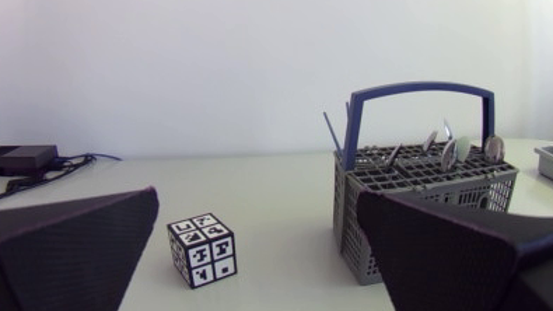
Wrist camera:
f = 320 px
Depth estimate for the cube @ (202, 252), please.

329mm

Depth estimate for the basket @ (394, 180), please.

332mm

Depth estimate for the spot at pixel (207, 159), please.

792mm

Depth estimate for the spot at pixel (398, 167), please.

358mm

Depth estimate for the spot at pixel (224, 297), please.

323mm

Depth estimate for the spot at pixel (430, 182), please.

310mm

